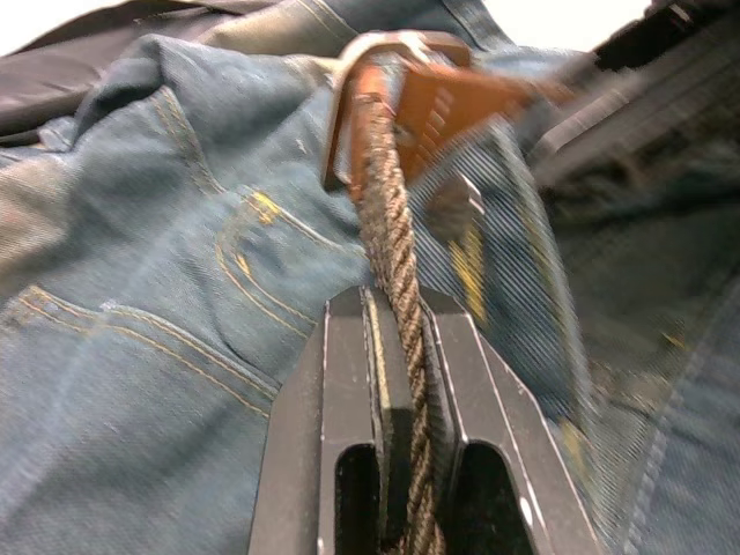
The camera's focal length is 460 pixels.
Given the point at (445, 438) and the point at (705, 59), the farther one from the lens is the point at (705, 59).
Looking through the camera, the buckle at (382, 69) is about 10.4cm away.
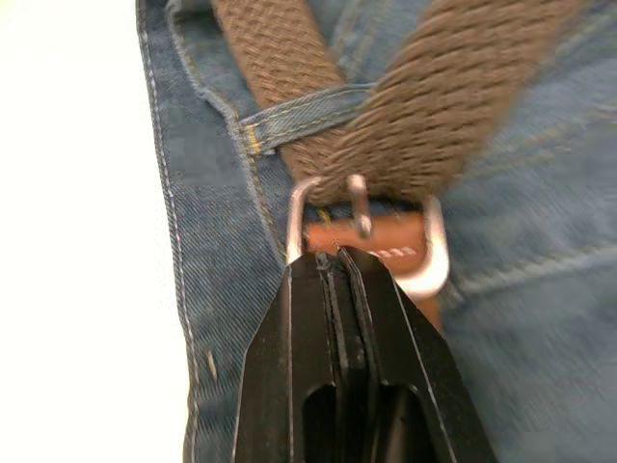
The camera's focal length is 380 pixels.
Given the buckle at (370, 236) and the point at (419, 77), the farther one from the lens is the buckle at (370, 236).
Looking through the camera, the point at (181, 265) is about 12.2cm away.
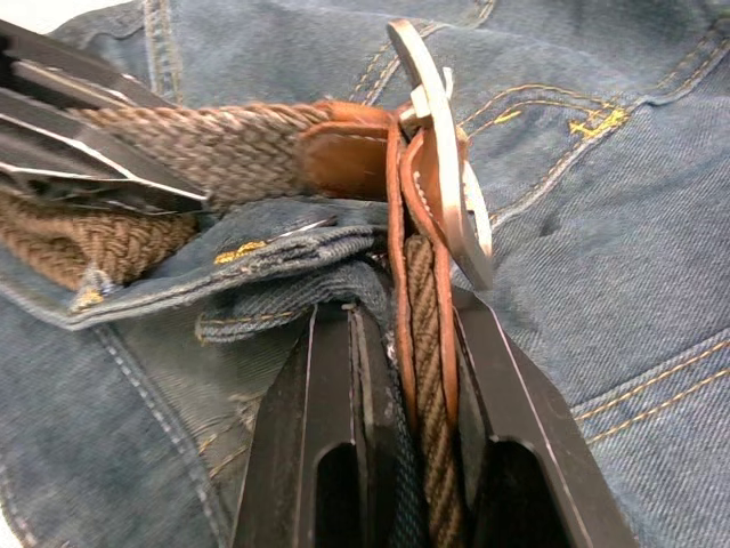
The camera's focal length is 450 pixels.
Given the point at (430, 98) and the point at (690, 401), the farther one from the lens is the point at (690, 401).
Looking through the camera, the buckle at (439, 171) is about 7.1cm away.
